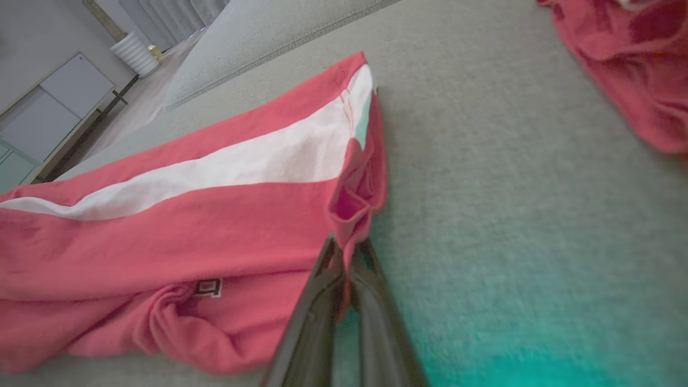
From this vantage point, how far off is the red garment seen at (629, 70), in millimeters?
89 mm
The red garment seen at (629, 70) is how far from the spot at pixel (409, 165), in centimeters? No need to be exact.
8 cm
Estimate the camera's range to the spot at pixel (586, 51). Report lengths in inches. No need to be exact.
4 in
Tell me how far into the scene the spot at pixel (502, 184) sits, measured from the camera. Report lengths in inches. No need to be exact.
4 in
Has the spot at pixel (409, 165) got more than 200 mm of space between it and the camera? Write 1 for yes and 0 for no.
0
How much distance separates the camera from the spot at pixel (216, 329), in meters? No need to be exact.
0.10 m
